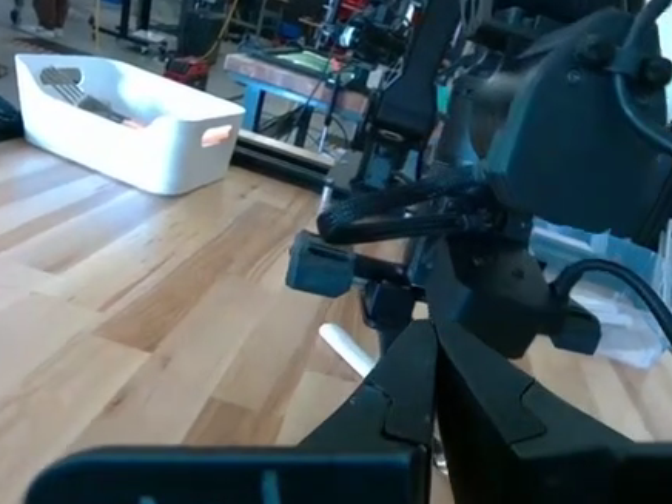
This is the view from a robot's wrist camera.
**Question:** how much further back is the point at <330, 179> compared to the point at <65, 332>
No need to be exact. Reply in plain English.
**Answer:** The gap is 0.33m.

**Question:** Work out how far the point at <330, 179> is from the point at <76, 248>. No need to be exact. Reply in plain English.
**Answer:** roughly 0.33m

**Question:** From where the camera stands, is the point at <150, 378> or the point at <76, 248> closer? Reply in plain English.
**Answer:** It looks like the point at <150, 378> is nearer.

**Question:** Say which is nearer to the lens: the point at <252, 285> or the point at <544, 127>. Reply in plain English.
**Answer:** The point at <544, 127> is closest.

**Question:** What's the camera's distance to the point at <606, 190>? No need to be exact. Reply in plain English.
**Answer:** About 0.18m.

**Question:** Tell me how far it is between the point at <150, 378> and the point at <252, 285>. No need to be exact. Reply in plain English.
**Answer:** About 0.13m, straight-line.

